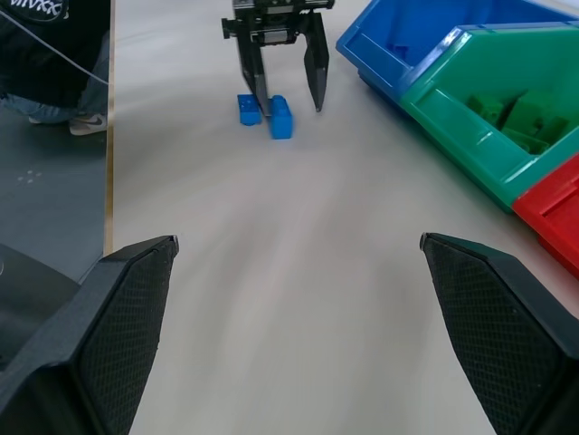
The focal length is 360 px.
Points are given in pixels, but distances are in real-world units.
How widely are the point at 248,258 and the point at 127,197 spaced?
0.088m

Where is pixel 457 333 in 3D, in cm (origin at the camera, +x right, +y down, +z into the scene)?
(4.1, 2.8, 8.4)

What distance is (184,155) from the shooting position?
0.252 meters

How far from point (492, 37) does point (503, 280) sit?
0.251 meters

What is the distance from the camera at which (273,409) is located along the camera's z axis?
0.451ft

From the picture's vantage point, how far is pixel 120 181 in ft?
0.744

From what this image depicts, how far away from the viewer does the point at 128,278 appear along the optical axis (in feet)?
0.232

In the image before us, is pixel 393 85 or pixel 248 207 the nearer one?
pixel 248 207

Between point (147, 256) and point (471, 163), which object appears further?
point (471, 163)

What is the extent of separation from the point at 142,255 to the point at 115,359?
0.077 ft

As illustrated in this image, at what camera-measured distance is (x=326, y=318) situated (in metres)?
0.168

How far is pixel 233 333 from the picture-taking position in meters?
0.159

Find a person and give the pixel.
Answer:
[44, 37]

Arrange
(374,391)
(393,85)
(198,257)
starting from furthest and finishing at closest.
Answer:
1. (393,85)
2. (198,257)
3. (374,391)

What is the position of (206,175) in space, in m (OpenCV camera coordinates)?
(-0.051, -0.027, 0.238)

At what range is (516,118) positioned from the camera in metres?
0.282

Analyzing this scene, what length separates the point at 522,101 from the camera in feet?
0.903

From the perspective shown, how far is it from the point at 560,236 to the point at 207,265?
0.181 metres
